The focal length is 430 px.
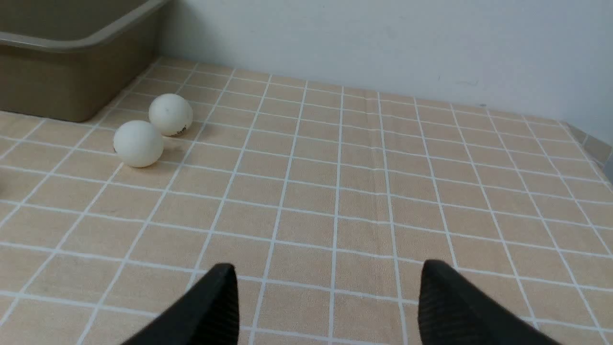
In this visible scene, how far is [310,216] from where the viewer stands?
0.360 m

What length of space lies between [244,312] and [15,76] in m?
0.297

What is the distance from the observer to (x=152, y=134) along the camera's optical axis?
0.366m

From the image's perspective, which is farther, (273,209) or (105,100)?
(105,100)

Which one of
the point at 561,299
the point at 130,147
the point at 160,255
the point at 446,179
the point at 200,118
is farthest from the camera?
the point at 200,118

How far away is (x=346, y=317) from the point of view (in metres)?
0.286

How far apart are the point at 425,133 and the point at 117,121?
33.2 centimetres

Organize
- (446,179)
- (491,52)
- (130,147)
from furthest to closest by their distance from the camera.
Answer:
(491,52)
(446,179)
(130,147)

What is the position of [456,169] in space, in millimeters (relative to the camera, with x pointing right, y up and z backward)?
(145, 11, -451)

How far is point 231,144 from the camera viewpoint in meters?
0.428

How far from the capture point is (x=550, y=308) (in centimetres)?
31.9

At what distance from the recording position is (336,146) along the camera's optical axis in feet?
1.483

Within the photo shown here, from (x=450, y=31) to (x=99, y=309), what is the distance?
1.538 ft

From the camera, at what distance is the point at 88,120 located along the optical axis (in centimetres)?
42.8

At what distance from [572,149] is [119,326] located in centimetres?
51.7

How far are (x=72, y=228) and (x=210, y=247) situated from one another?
0.099 m

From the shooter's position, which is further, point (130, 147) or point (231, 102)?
point (231, 102)

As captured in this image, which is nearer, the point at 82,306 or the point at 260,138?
the point at 82,306

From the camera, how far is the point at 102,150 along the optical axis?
39.2cm

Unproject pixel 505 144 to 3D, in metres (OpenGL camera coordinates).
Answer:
(0.221, 0.042, -0.510)

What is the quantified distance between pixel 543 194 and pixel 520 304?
16.3 cm

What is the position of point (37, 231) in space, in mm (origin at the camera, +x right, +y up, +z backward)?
(-196, -36, -308)

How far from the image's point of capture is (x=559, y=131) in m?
0.561
